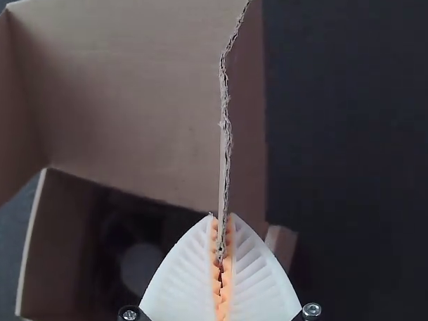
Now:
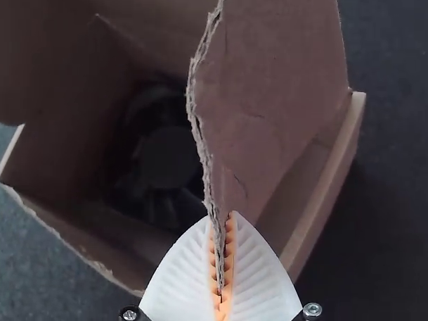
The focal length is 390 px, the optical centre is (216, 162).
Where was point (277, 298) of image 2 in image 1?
on the gripper
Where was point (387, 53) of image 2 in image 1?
[342, 160]
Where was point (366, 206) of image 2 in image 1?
hidden
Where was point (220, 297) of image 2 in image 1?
moved
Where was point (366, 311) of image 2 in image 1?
out of view
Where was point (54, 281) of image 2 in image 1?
out of view
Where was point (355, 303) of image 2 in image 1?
out of view
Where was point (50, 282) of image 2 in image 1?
out of view
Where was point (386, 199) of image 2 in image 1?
[329, 307]
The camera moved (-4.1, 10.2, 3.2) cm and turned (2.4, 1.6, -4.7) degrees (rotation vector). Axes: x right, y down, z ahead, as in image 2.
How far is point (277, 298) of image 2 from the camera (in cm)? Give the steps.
In image 1: it moves with the camera, so can't triangulate
Estimated depth ≈ 10.6 cm
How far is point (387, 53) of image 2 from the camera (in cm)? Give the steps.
In image 1: (342, 160)
Lens distortion: too large to triangulate
Estimated depth ≈ 25.8 cm
